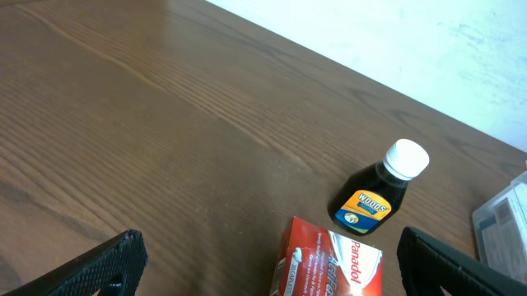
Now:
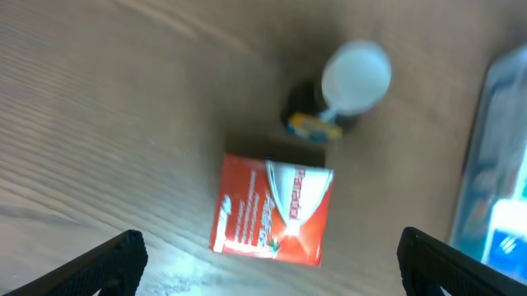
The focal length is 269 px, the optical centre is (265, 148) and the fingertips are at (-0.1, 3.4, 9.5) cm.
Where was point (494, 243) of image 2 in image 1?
out of view
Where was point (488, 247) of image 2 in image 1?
out of view
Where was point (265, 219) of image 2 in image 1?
[331, 275]
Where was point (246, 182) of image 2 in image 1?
[314, 241]
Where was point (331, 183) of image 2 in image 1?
[381, 258]
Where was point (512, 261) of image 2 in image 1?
out of view
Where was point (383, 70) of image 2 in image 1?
[424, 153]
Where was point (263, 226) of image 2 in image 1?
[329, 281]
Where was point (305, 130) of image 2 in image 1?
[355, 210]
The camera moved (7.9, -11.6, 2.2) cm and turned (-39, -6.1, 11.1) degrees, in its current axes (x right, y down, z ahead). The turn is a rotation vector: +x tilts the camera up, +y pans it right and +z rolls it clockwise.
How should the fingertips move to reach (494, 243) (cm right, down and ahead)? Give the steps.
In image 1: out of view, so can't triangulate
Depth ≈ 21.5 cm
Right of the camera ≈ 18.6 cm
Down from the camera ≈ 7.7 cm
Offset = (right, down, depth) - fingertips = (18.6, 7.7, 21.5) - (-0.1, 3.4, 9.5) = (18.7, 4.3, 12.0) cm
Is that point where the fingertips would close? no
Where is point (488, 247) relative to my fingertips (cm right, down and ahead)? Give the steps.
In image 1: out of view, so can't triangulate
Depth ≈ 21.6 cm
Right of the camera ≈ 18.2 cm
Down from the camera ≈ 8.1 cm
Offset = (right, down, depth) - fingertips = (18.2, 8.1, 21.6) - (-0.1, 3.4, 9.5) = (18.3, 4.7, 12.1) cm
Is that point where the fingertips would close? no
